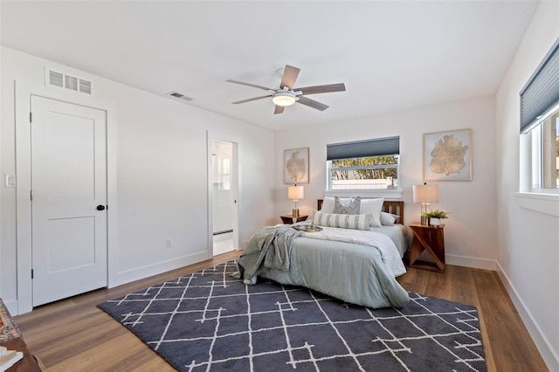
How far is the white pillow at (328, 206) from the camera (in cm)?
438.3
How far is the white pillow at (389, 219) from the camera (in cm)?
403.5
